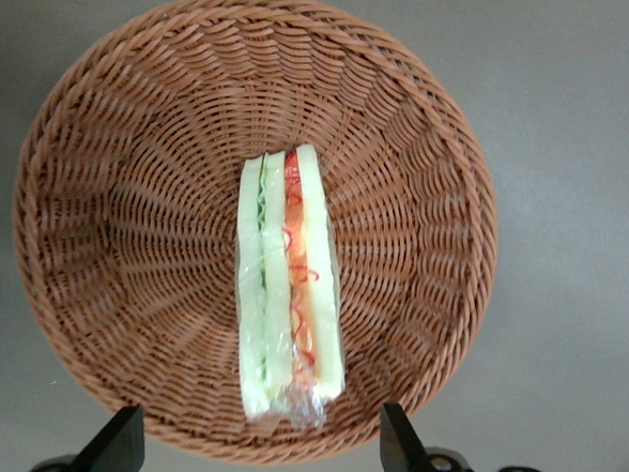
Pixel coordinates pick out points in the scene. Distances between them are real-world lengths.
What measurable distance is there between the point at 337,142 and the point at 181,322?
0.171 metres

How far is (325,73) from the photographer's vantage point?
25.1cm

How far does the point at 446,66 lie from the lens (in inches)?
10.93

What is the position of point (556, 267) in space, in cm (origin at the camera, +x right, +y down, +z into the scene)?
(18.0, 2.3, 30.4)

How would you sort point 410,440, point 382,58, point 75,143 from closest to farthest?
point 410,440, point 382,58, point 75,143

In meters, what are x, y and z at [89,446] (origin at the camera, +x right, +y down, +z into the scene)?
(-0.062, 0.058, 0.112)

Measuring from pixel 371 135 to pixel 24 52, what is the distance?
241mm

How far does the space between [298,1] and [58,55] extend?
177mm

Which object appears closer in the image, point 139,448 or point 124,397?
point 139,448

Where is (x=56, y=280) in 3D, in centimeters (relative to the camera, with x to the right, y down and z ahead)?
(-16.7, 2.9, 26.8)

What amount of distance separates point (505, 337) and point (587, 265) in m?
0.080

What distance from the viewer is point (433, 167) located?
254 millimetres

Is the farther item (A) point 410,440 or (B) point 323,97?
(B) point 323,97

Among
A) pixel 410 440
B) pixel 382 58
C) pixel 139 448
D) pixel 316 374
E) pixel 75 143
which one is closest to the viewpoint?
pixel 410 440

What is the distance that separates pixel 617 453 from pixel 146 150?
440 millimetres

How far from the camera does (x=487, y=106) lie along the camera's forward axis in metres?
0.282

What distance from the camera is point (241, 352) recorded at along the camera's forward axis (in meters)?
0.197

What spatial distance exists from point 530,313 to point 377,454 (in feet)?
0.559

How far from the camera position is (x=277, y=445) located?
0.918 ft

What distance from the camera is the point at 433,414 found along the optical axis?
33.2 cm

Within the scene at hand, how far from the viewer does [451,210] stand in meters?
0.256

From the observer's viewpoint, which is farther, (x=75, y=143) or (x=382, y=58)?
(x=75, y=143)

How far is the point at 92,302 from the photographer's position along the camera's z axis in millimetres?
286
